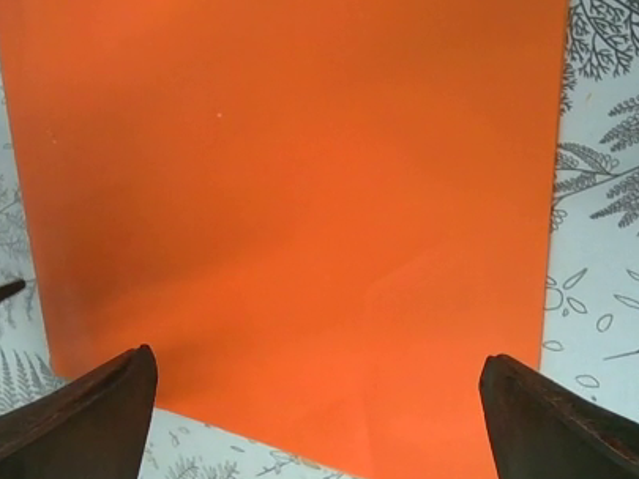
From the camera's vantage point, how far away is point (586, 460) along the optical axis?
0.09m

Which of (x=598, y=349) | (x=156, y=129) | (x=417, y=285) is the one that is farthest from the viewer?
(x=156, y=129)

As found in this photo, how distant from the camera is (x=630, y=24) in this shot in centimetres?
16.8

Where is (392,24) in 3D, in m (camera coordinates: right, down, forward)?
(0.024, -0.069, 0.206)

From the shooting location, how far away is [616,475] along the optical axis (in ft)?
0.26

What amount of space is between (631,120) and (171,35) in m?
0.18

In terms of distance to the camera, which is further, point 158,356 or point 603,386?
point 158,356

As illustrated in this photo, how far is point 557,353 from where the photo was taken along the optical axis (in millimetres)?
198

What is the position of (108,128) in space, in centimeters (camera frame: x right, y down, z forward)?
(-9.9, -5.2, 29.5)

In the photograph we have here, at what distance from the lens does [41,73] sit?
12.27 inches

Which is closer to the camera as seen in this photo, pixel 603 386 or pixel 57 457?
pixel 57 457

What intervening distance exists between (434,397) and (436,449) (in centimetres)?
2.2

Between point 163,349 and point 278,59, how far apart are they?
0.516 feet

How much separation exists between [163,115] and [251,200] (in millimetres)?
57

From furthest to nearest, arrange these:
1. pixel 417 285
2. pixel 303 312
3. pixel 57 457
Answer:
pixel 303 312, pixel 417 285, pixel 57 457

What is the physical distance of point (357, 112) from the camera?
0.22 metres

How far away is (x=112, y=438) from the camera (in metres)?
0.12

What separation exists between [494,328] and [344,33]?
0.11m

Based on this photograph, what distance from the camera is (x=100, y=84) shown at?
0.29m

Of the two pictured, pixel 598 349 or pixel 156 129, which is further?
pixel 156 129

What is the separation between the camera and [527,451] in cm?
11.3

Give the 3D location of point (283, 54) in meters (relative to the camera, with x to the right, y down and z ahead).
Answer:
(-0.013, -0.067, 0.232)

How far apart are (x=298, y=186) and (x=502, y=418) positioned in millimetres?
133
